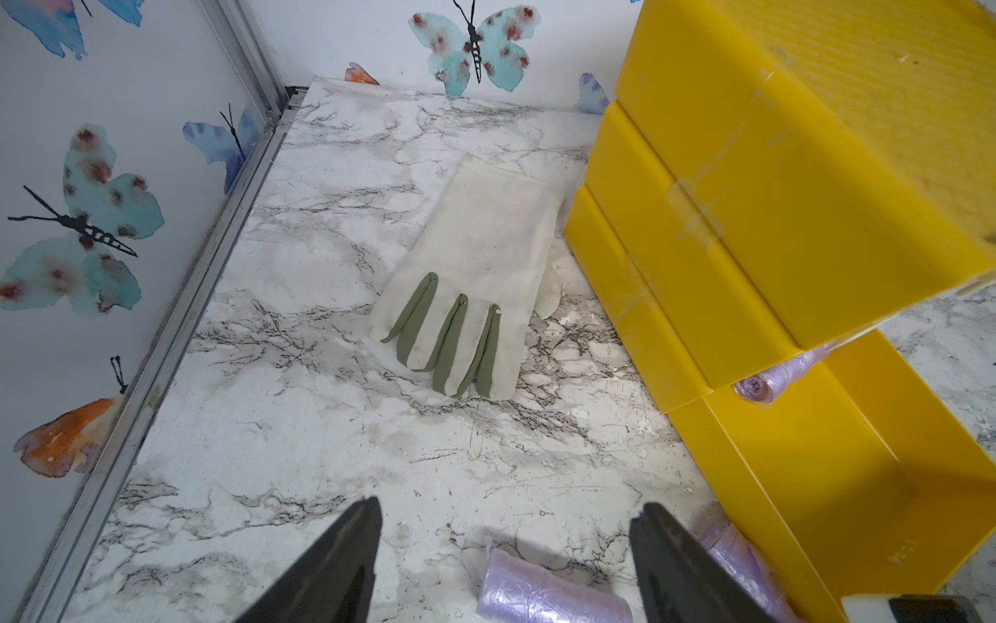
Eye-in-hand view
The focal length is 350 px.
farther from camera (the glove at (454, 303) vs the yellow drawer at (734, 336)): glove
